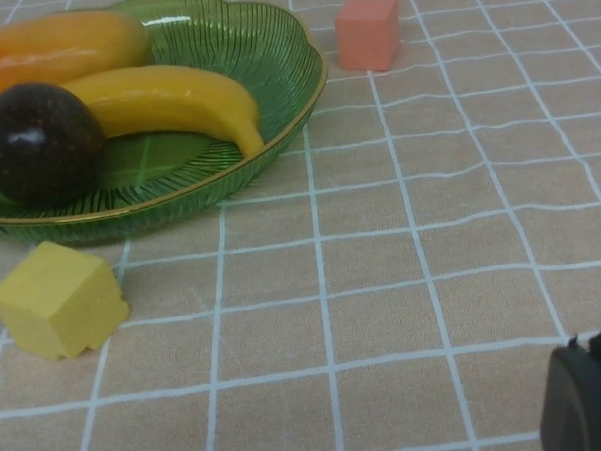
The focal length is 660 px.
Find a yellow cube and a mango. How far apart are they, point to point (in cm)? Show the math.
Yellow cube: pixel (59, 305), depth ~ 26.1 cm
Mango: pixel (56, 47), depth ~ 38.4 cm
Offset across the image ~ 14.6 cm
Depth offset = 38.4 - 26.1 = 12.3 cm
Total distance = sqrt(offset across the image**2 + depth offset**2) = sqrt(14.6**2 + 12.3**2) = 19.1 cm
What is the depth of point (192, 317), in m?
0.297
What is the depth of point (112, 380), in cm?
27.4
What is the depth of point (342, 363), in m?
0.270
